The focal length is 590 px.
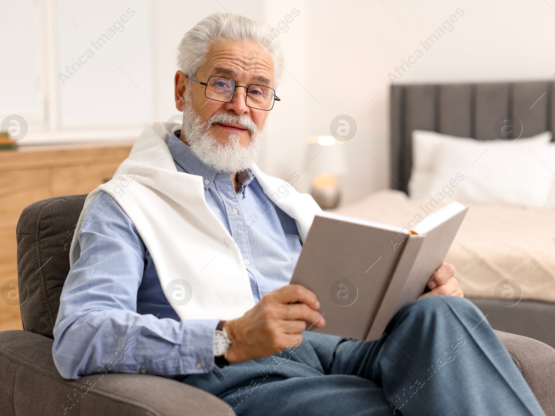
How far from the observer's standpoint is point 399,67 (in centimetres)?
392

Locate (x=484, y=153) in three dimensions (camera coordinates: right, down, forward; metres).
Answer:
(1.16, -0.31, 3.36)

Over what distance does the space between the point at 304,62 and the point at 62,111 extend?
1724 mm

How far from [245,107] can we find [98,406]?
0.80 metres

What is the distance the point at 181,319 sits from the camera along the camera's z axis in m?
1.13

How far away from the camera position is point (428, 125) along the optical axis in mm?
3836

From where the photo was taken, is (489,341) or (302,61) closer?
(489,341)

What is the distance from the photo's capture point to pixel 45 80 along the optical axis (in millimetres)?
3272

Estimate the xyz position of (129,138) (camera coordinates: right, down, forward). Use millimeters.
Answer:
(-843, -397, 3351)

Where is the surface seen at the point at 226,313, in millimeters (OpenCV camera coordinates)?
(-105, 218, 1225)

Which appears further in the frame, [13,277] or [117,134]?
[117,134]

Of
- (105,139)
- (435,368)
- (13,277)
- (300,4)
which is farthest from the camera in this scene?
(300,4)

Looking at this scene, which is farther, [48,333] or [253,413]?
[48,333]

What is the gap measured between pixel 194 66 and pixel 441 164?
89.8 inches

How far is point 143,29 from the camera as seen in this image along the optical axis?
3730 millimetres

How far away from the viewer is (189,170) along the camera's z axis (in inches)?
56.4

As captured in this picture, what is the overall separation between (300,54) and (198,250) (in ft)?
10.5

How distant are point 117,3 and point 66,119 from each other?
0.78 meters

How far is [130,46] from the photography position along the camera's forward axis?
3651mm

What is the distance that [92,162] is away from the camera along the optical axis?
2.91 m

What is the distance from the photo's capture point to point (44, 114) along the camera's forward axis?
3.30m

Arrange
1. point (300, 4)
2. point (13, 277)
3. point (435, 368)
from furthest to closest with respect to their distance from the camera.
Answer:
1. point (300, 4)
2. point (13, 277)
3. point (435, 368)

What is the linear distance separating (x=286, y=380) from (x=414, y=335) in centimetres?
26
